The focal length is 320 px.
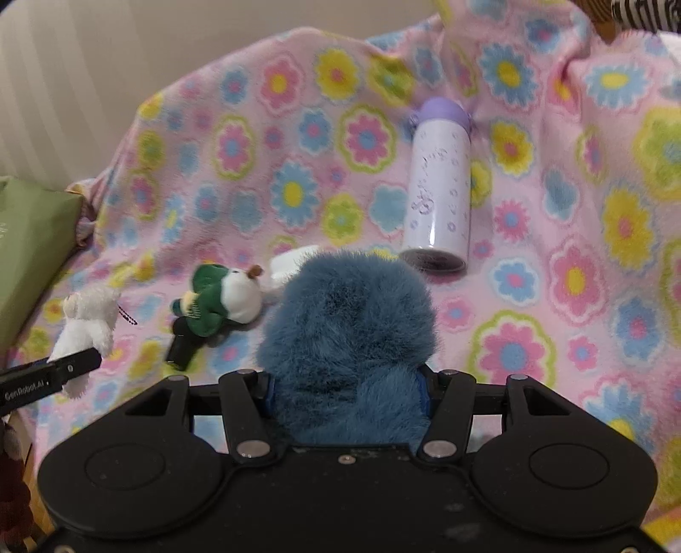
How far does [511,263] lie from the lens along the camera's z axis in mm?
269

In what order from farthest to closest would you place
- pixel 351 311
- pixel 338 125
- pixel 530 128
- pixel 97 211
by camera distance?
pixel 97 211 → pixel 338 125 → pixel 530 128 → pixel 351 311

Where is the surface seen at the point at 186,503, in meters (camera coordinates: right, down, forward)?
(-0.027, 0.037, 0.038)

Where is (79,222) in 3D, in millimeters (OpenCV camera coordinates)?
(-519, -113, 442)

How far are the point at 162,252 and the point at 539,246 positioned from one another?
1.516 feet

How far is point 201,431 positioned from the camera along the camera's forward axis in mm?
229

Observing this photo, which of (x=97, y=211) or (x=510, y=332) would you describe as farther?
(x=97, y=211)

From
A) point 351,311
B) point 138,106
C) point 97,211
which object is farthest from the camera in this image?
point 97,211

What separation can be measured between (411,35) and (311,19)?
12.6 cm

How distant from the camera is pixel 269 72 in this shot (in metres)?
0.309

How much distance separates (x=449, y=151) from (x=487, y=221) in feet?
0.269

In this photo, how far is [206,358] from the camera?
0.977 ft

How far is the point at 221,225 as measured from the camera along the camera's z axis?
1.264 ft

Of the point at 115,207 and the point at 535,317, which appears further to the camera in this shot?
the point at 115,207

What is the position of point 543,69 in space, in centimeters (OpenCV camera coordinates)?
(19.0, -20.7, 21.6)

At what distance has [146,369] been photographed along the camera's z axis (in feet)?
0.981

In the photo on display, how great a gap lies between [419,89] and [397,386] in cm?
35.0

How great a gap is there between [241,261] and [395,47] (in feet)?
1.081

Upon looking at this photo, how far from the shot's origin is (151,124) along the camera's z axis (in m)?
0.344

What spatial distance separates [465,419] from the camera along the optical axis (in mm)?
67

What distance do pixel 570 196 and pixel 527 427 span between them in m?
0.248

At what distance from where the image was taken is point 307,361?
0.346 feet

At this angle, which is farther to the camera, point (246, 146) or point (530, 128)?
point (246, 146)
